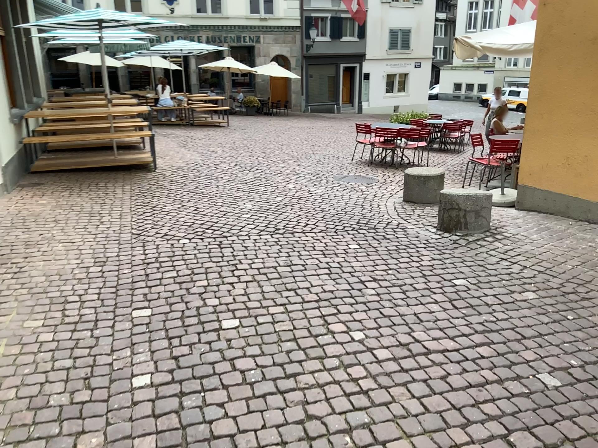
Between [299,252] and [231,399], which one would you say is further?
[299,252]

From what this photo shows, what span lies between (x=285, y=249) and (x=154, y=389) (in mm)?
2072

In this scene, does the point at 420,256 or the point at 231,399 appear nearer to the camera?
the point at 231,399

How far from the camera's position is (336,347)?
2740 mm

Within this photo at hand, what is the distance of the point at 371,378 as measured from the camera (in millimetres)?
2467

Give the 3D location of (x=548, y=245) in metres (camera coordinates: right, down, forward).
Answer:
(2.35, 0.19, 4.57)

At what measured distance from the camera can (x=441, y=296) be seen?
3416mm

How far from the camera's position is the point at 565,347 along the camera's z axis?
9.04 feet

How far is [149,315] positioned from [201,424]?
114cm

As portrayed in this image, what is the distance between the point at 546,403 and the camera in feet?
7.48

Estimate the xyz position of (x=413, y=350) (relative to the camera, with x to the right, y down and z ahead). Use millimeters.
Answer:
(654, 689, 2719)

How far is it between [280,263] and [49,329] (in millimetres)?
1713

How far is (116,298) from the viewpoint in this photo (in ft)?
10.9

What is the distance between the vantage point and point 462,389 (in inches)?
93.3

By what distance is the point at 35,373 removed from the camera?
8.18ft

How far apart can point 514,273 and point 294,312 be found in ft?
6.09

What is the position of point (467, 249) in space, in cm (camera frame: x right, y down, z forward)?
(154, 23, 443)

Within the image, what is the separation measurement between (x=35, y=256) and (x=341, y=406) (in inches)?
121

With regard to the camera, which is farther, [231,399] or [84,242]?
[84,242]

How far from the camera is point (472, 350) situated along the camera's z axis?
272 cm

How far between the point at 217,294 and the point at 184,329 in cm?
50
